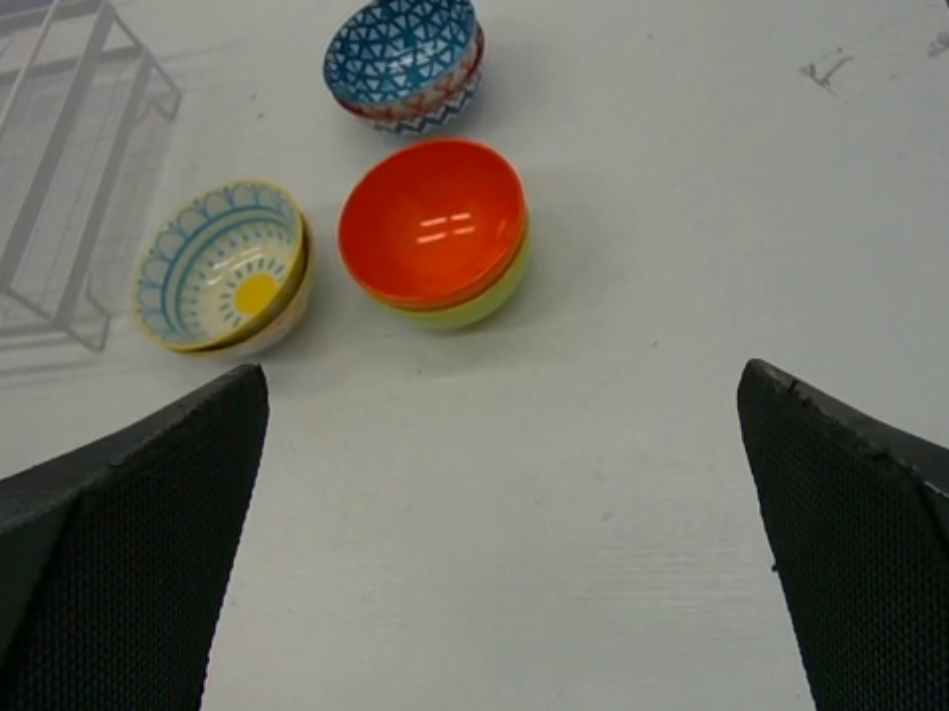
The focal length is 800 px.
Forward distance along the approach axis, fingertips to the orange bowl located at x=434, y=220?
26 cm.
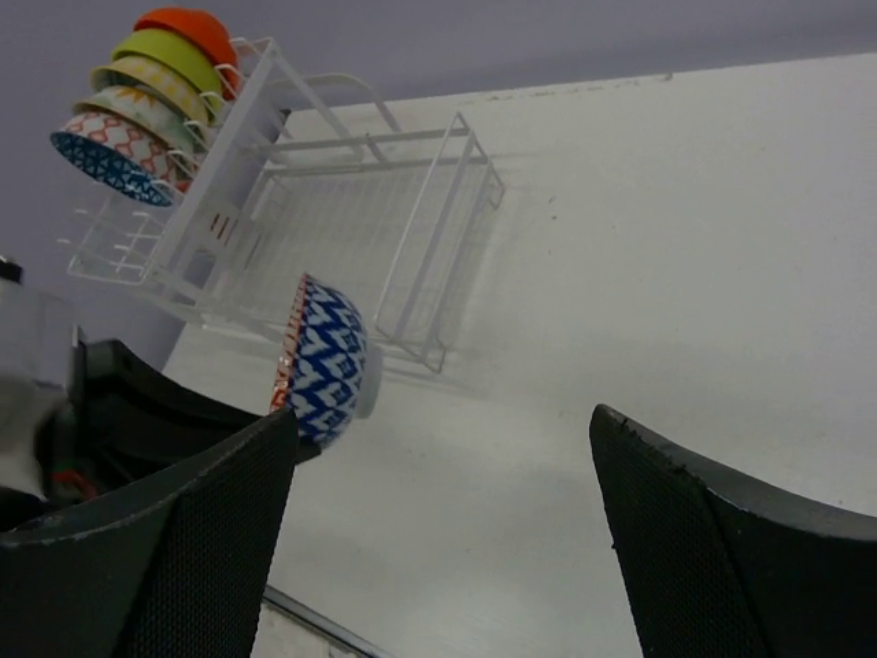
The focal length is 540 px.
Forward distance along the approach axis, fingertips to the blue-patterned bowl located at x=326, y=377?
9 cm.
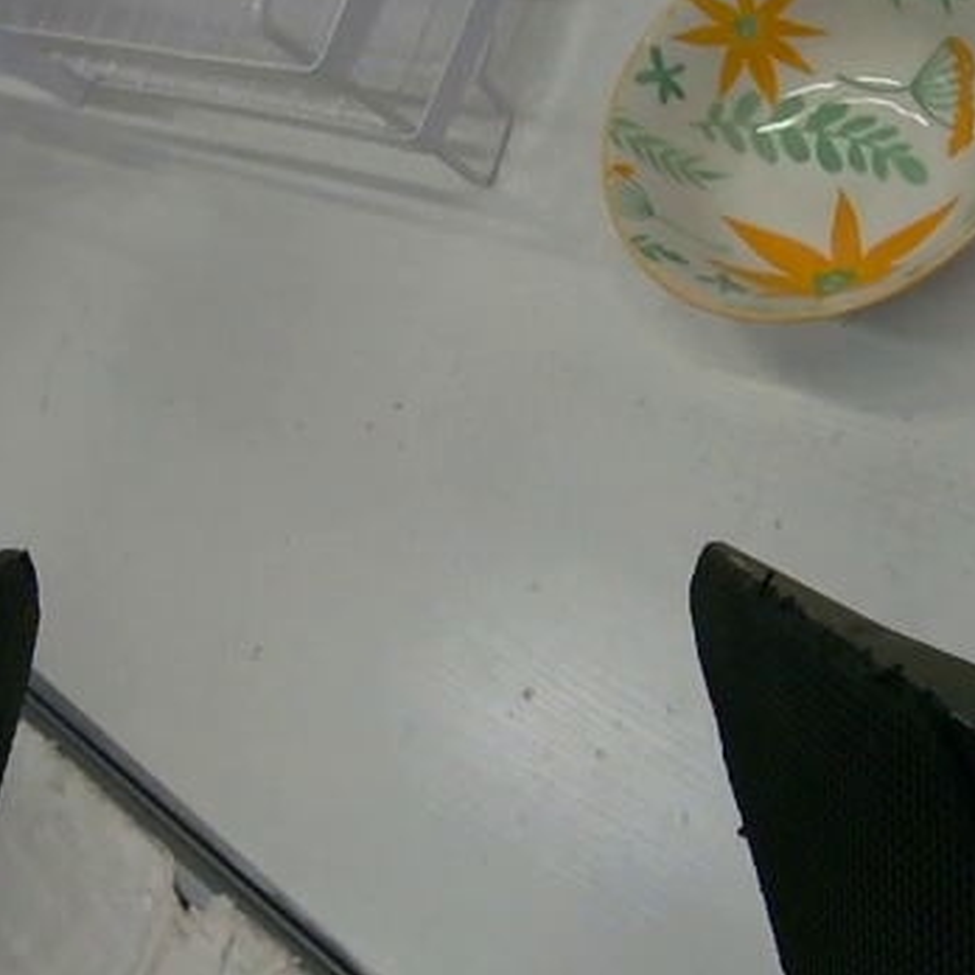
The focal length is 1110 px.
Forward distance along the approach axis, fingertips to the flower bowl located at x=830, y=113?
21 cm.
